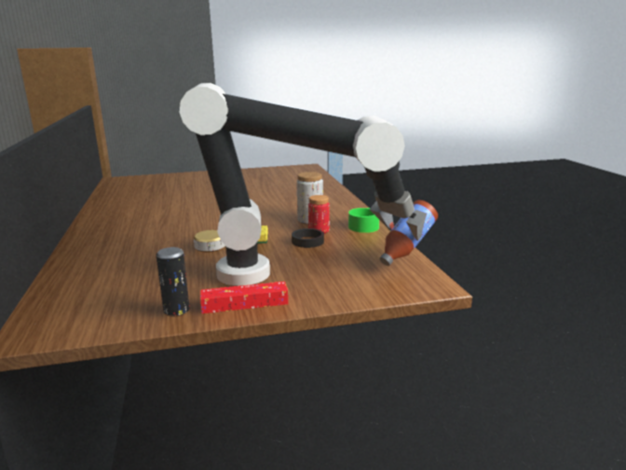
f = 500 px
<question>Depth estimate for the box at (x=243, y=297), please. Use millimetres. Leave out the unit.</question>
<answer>1031</answer>
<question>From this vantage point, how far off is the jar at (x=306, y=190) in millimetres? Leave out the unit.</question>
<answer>1497</answer>
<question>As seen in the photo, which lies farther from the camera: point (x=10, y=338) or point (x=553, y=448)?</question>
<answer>point (x=553, y=448)</answer>
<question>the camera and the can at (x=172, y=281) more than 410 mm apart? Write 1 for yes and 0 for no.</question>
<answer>1</answer>
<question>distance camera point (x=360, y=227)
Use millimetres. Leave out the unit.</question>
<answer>1458</answer>
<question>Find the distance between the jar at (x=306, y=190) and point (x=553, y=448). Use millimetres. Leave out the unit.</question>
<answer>1356</answer>
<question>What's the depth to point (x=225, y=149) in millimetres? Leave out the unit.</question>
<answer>1059</answer>
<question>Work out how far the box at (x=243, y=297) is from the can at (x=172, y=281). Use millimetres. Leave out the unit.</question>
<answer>146</answer>
